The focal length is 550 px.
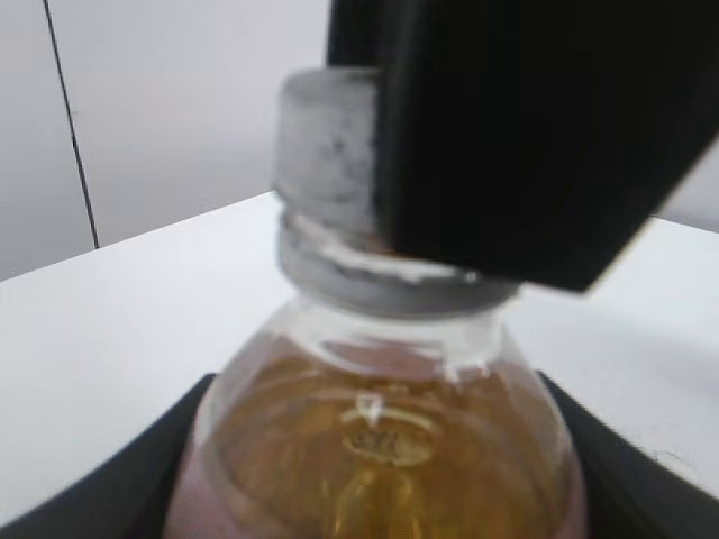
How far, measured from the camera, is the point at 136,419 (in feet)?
0.94

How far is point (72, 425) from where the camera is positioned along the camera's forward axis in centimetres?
28.5

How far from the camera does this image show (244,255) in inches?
18.44

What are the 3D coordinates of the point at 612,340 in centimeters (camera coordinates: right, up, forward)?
(15.7, -5.6, 34.6)

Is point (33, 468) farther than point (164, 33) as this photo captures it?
No

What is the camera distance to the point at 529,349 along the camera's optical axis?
0.34 m

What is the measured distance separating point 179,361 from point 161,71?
0.40 m

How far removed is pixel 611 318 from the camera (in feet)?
1.21

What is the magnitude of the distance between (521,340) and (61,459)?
25.9cm

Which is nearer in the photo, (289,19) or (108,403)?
(108,403)

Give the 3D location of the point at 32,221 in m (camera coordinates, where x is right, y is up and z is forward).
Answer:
(-0.332, 0.030, 0.567)

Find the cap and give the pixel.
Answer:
(326, 156)

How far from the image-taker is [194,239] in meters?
0.50

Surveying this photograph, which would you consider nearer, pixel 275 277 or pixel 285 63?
pixel 275 277

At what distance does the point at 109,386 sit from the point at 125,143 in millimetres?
375

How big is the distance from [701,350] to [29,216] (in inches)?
23.29

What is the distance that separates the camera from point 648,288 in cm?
40.5

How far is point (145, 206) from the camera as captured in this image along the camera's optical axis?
657 millimetres
